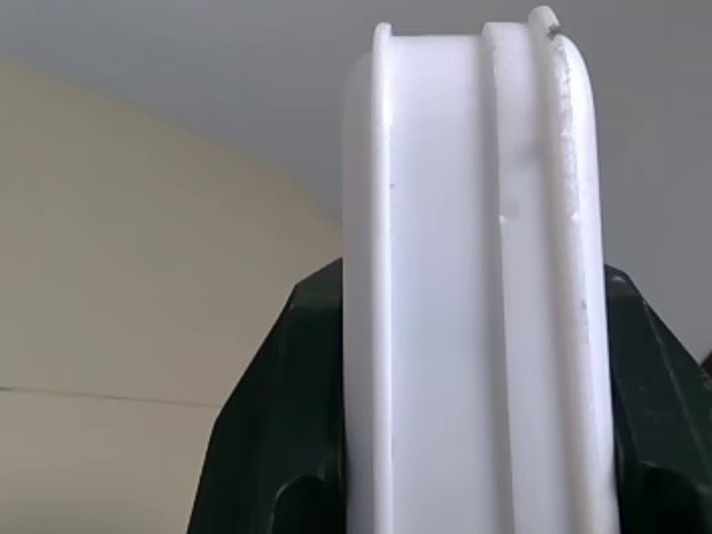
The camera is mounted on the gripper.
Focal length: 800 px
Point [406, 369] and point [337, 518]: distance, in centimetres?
1.7 cm
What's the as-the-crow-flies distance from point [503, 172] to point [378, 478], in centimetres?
3.6 cm
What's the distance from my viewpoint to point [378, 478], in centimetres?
7.9 cm
